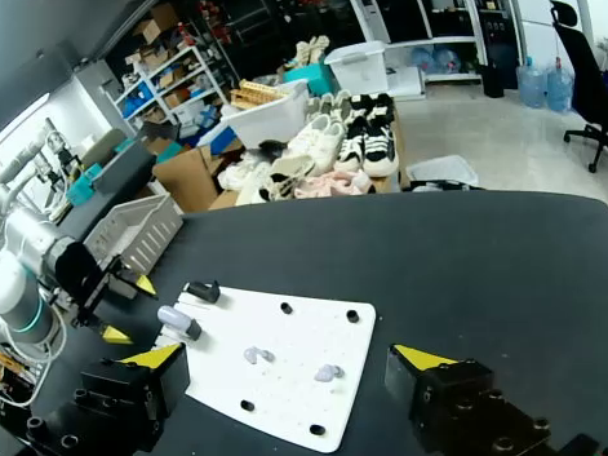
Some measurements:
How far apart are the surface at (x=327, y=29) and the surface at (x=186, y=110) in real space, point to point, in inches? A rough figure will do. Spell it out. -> eighty-four inches
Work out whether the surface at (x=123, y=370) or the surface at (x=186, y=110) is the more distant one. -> the surface at (x=186, y=110)
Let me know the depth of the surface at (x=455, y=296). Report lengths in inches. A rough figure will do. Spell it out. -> ten inches
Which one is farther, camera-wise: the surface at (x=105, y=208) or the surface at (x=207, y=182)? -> the surface at (x=207, y=182)
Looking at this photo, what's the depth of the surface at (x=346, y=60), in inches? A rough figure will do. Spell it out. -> forty-five inches
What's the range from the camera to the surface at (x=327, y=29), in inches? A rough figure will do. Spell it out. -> one hundred eight inches
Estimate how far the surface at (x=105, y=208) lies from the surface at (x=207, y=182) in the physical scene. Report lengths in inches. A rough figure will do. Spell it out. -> twenty-five inches
